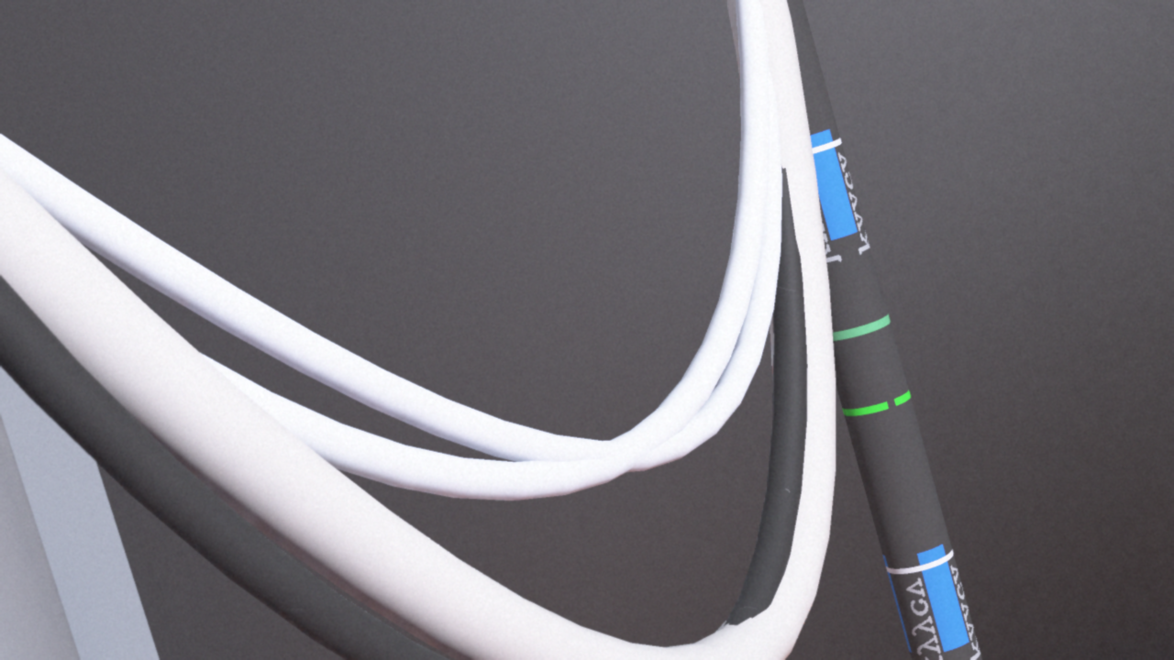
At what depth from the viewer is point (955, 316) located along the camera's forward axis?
940 millimetres

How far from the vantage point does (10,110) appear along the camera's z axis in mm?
920

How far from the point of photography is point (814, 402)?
0.46 meters

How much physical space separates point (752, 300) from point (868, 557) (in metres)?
0.51

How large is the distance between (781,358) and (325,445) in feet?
0.57

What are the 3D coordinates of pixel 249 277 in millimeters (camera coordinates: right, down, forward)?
(-142, -22, 930)

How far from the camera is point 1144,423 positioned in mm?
947

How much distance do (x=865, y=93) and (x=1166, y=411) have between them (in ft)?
0.62

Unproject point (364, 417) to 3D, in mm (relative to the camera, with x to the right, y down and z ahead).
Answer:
(-95, 37, 939)

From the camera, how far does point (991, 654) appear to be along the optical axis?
3.142ft

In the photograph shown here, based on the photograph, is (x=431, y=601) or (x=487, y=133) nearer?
(x=431, y=601)

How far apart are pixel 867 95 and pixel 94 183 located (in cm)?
32.6

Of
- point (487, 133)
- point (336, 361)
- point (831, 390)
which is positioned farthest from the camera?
point (487, 133)

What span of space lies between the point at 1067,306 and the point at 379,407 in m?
0.66

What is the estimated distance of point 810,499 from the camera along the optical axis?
449 mm

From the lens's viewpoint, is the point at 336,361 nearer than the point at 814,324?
Yes

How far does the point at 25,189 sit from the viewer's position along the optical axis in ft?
0.87

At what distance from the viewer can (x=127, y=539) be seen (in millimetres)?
943

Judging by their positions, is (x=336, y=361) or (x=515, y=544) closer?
(x=336, y=361)

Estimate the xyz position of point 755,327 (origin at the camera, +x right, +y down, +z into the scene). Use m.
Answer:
(0.034, 0.000, 0.449)

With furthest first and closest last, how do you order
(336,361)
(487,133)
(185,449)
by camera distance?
(487,133), (336,361), (185,449)

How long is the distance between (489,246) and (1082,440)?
0.27 m

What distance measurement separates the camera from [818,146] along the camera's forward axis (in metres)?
0.49
